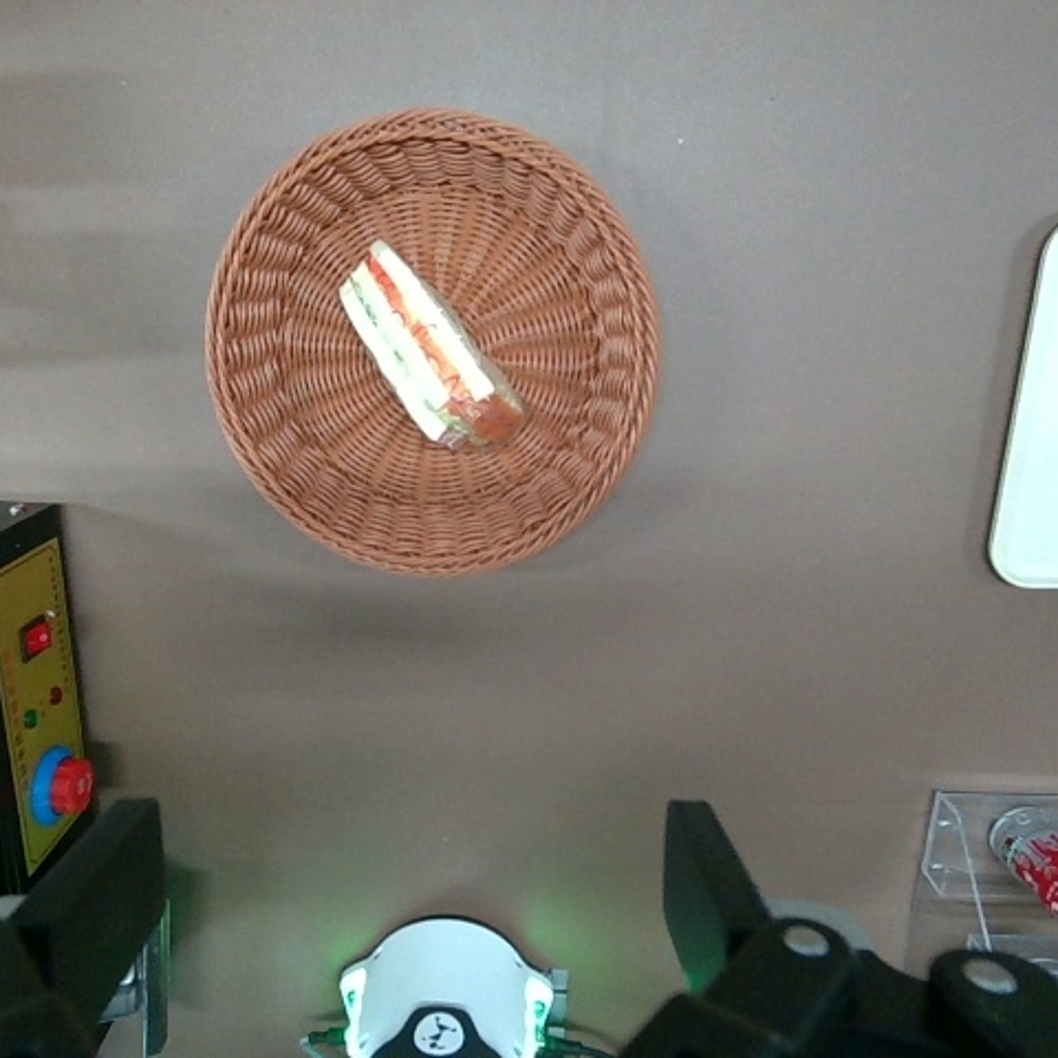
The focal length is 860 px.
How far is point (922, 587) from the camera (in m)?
0.640
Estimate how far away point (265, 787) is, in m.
0.712
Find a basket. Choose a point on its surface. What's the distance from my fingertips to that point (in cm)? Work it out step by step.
Where the fingertips would meet: pixel (420, 814), depth ≈ 16.3 cm
Basket: pixel (481, 203), depth ≈ 55.7 cm
Ahead = object depth − fingertip depth = 55.7 − 16.3 = 39.4 cm
Right of the fingertips ≈ 1.0 cm
Down from the fingertips ≈ -27.2 cm
Distance = √(ahead² + right² + down²) = √(39.4² + 1.0² + (-27.2)²) = 47.9 cm
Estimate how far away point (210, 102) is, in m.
0.558
